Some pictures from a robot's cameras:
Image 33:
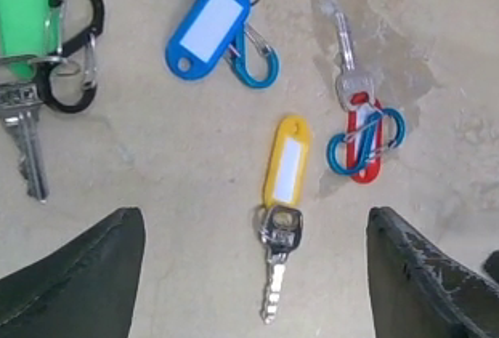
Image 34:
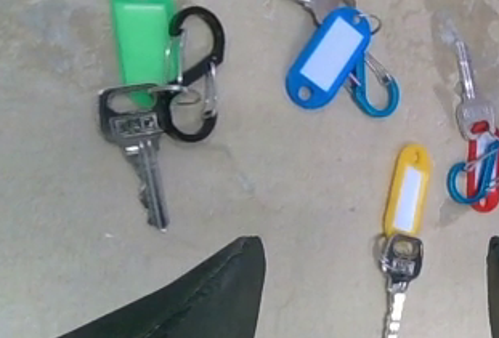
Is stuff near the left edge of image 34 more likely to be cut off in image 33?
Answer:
Yes.
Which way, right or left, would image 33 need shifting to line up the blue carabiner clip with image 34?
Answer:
Right.
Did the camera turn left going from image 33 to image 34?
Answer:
Yes.
